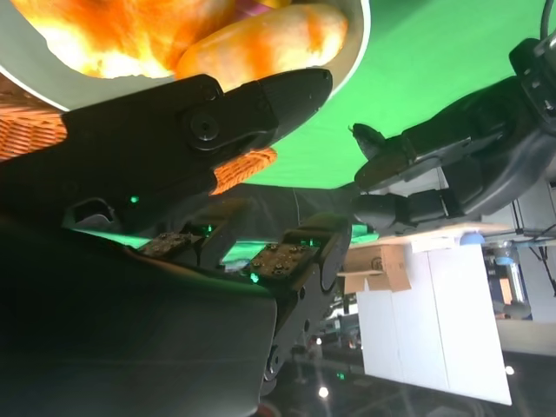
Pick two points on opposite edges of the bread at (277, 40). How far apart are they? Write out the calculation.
Real size ~ 9.9 cm
Edge pixels: (174, 69), (347, 22)
Apparent size = sqrt((347 - 174)**2 + (69 - 22)**2) = 179 px
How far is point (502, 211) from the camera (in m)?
2.213
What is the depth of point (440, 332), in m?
2.454
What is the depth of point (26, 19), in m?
0.184
